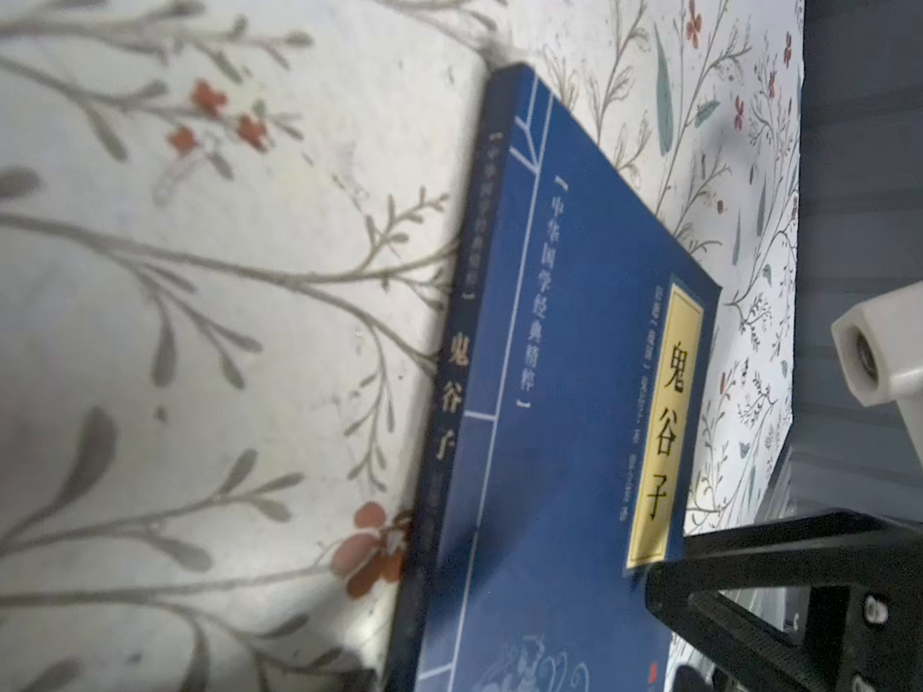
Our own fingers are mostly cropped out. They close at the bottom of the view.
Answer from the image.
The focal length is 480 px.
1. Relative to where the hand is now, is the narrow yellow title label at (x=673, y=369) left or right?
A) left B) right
B
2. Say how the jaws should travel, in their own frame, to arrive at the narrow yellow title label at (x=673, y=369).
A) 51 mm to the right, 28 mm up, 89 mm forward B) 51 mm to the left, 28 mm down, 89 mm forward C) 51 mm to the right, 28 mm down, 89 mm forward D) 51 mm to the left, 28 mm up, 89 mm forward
A
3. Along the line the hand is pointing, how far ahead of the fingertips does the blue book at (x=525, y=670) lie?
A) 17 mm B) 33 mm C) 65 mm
A
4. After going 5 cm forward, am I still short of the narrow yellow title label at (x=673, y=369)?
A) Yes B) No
A
